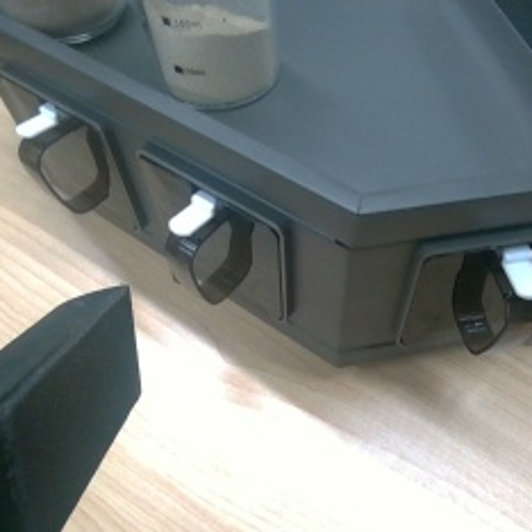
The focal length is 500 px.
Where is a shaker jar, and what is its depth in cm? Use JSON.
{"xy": [212, 35], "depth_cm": 19.5}
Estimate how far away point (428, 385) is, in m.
0.28
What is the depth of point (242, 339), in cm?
29.9
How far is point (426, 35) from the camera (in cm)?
25.5
